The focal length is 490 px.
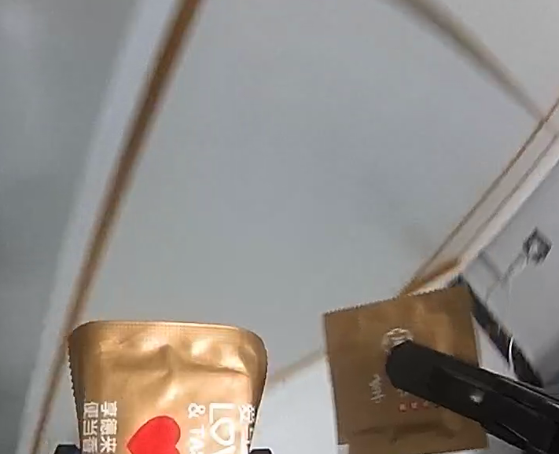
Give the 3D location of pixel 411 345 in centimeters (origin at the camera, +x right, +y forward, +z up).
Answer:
(5.4, 18.4, -4.4)

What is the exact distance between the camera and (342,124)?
12.70 inches

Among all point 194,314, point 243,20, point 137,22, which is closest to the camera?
point 137,22

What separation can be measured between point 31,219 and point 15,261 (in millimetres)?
41

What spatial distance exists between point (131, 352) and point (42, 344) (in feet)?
0.58

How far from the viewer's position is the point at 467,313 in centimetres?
17.6

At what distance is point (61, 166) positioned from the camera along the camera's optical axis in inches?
7.59

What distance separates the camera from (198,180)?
0.26 meters

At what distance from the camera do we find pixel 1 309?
0.27 meters

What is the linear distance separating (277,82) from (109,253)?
0.12m

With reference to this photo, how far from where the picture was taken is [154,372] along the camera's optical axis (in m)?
0.11

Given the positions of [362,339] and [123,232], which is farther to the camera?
[123,232]

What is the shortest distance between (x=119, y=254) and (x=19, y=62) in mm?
116

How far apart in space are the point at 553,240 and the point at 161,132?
1.62 m

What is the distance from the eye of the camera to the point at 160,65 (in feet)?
0.59

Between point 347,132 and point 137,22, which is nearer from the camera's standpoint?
point 137,22

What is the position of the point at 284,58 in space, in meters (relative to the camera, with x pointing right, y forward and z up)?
(0.006, 0.231, 0.084)

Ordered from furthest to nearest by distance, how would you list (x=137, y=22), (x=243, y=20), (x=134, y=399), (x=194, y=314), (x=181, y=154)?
(x=194, y=314) → (x=181, y=154) → (x=243, y=20) → (x=137, y=22) → (x=134, y=399)

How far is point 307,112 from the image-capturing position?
28.2 centimetres

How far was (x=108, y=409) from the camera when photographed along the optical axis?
0.335 feet

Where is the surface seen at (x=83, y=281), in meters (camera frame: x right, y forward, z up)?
(-0.103, 0.242, -0.027)

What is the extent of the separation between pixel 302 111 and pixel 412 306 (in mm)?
137

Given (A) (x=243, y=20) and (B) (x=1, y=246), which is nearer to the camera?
(A) (x=243, y=20)
